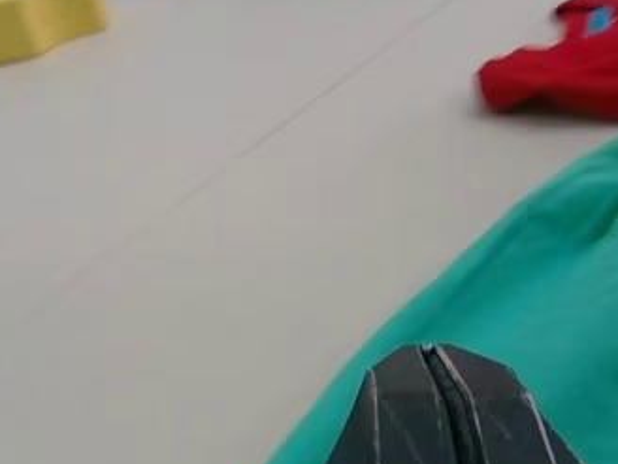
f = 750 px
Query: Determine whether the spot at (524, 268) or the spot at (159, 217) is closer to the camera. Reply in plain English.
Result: Of the spot at (159, 217) and the spot at (524, 268), the one nearer the lens is the spot at (524, 268).
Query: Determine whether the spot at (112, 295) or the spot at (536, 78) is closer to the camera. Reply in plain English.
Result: Of the spot at (536, 78) and the spot at (112, 295), the one nearer the lens is the spot at (112, 295).
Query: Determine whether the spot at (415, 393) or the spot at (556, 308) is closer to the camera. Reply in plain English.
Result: Of the spot at (556, 308) and the spot at (415, 393), the one nearer the lens is the spot at (415, 393).
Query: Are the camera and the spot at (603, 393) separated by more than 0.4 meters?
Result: no
